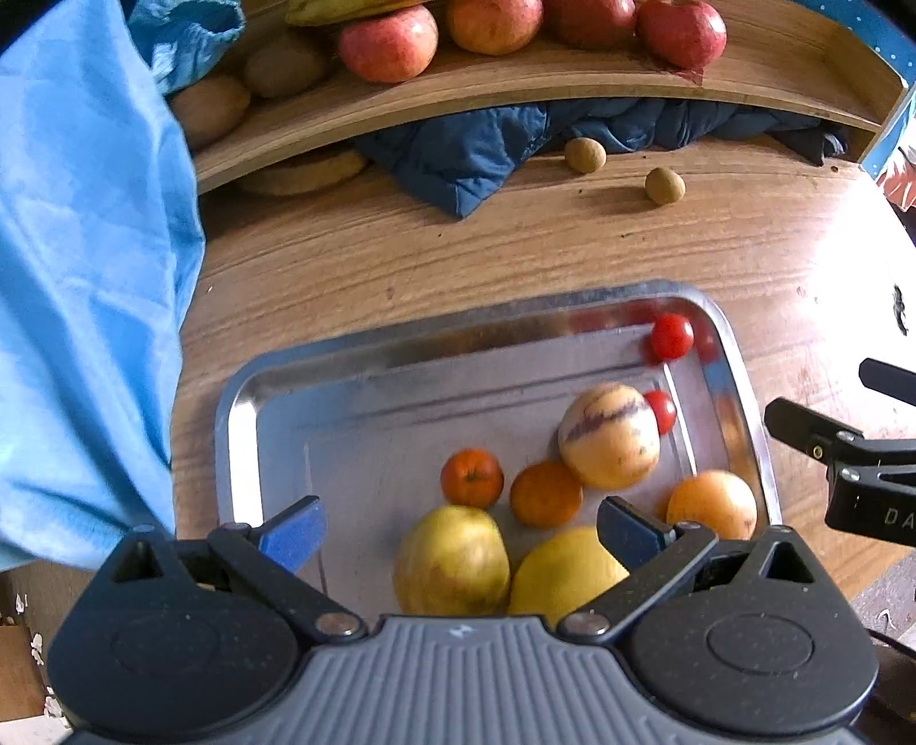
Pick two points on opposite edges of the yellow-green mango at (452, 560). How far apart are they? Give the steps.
Physical size ≈ 4.8 cm
Edge pixels: (395, 560), (509, 560)
Apparent size = 509 - 395 = 114 px
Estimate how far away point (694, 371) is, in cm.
21.9
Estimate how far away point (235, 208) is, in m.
0.285
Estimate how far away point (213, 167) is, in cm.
21.7
